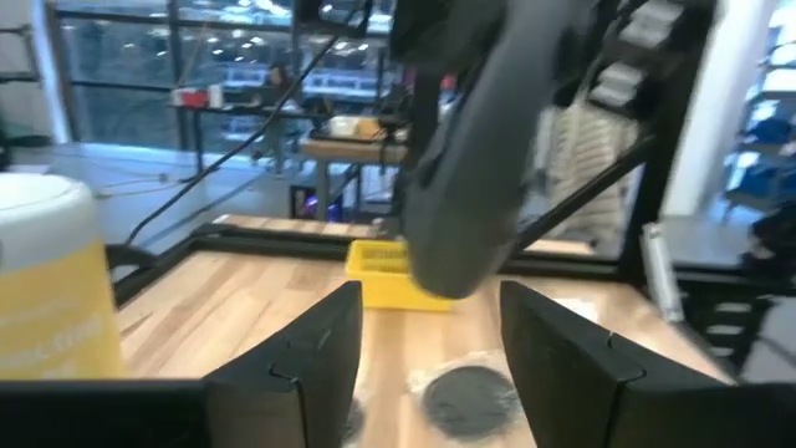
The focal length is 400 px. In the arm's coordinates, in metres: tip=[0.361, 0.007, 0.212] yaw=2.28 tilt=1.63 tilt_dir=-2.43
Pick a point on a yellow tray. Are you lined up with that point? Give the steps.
Yellow tray: pixel (382, 296)
Spot straight below the gripper: below the image
Offset right in the image ≈ -0.025 m
Offset up in the image ≈ 0.381 m
Image right, in the arm's axes = (cos(yaw), sin(yaw)) = (cos(2.28), sin(2.28)) = (-0.651, 0.759)
Image up, in the arm's axes = (-sin(yaw), cos(yaw)) = (-0.759, -0.651)
Move = offset right × image right + offset up × image up = -0.025 × (-0.651, 0.759) + 0.381 × (-0.759, -0.651) = (-0.273, -0.267) m
Target = tip + move = (0.361, 0.007) + (-0.273, -0.267) = (0.088, -0.260) m
Distance to move = √((-0.273)² + (-0.267)²) = 0.382 m
Lined up (within 0.02 m)? 0.382 ≥ 0.02, so no
